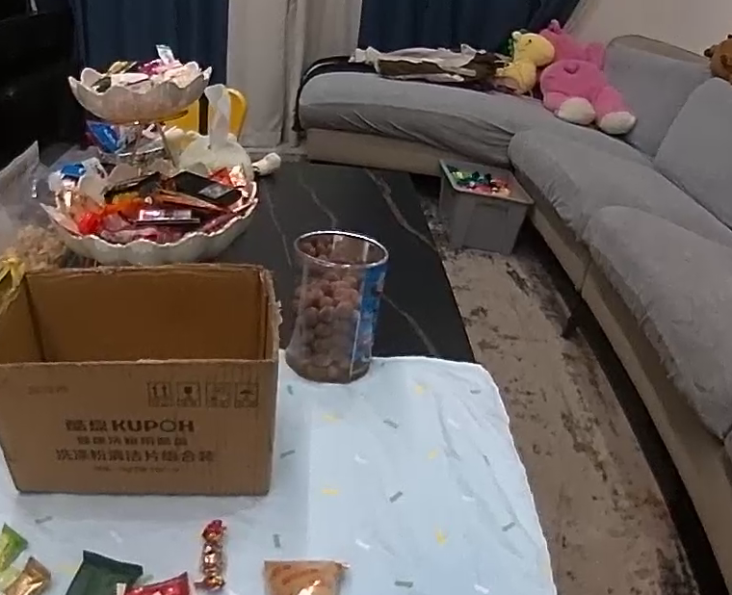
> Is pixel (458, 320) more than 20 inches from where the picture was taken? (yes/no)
Yes
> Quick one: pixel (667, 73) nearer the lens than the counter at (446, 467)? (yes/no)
No
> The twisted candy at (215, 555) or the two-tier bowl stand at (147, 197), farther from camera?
the two-tier bowl stand
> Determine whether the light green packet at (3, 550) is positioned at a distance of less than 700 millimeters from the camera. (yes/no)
Yes
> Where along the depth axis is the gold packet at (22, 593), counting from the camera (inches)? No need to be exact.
Roughly 14 inches.
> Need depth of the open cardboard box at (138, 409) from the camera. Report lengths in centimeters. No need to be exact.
42 centimeters, roughly.
